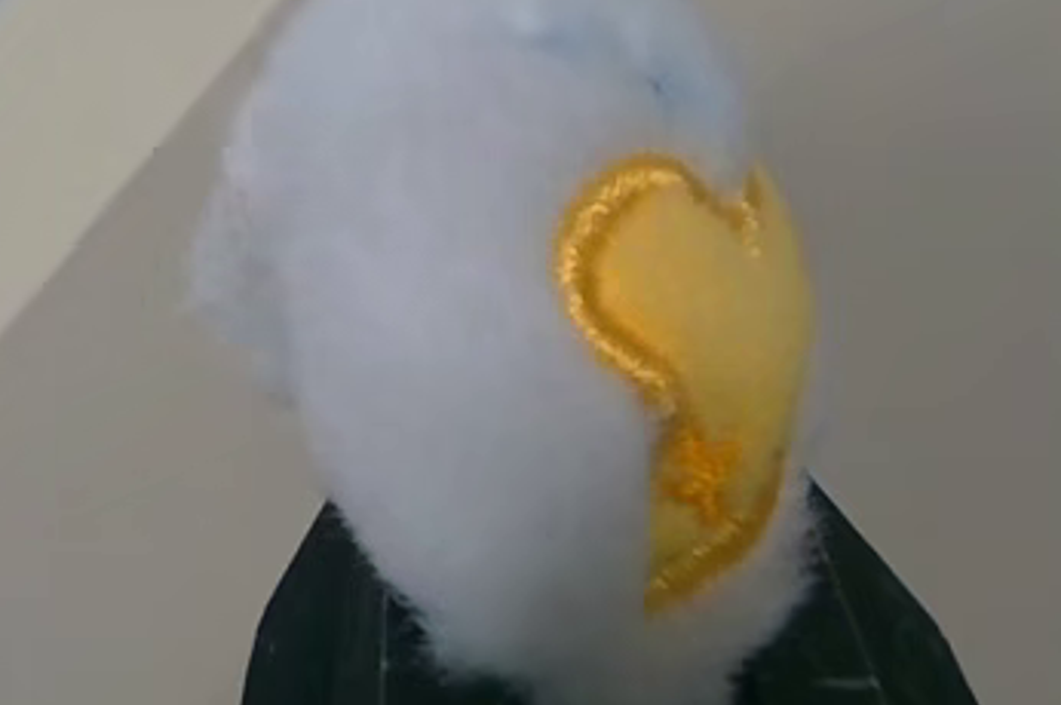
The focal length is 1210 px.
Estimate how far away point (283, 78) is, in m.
0.072
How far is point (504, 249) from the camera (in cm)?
6.1
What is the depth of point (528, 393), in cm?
5.9
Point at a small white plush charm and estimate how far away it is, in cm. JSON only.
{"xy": [498, 249], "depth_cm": 6.1}
